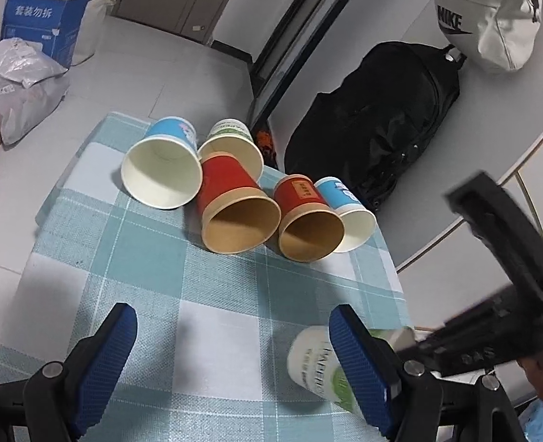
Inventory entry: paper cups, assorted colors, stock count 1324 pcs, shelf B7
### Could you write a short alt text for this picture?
A gripper reaches over a small table with several paper cups lying on their sides.

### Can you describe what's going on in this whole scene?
A dark gripper hovers over a pale table with a blue-green checked surface, where several colored paper cups lie on their sides. A black bag rests against the wall behind the table, and the tiled floor holds a blue package and some plastic bags.

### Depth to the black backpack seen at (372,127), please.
roughly 44.7 cm

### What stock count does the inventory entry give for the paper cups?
1324 pcs

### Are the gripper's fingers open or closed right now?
They look open.

